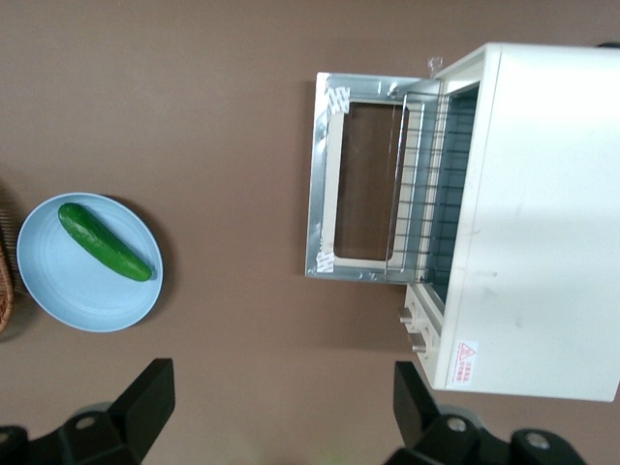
**Question:** How far away does the plate near (58, 292) sit from the point where this was shot? Tell me briefly.
**Answer:** Somewhere near 600mm.

**Question:** How far off is the oven near (533, 223) from the plate near (58, 292)? Answer in a sentence.
**Answer:** That's roughly 681mm.

**Question:** Work out how far the oven near (533, 223) is from the camera's viewpoint. Answer in a sentence.
**Answer:** It's about 363mm away.

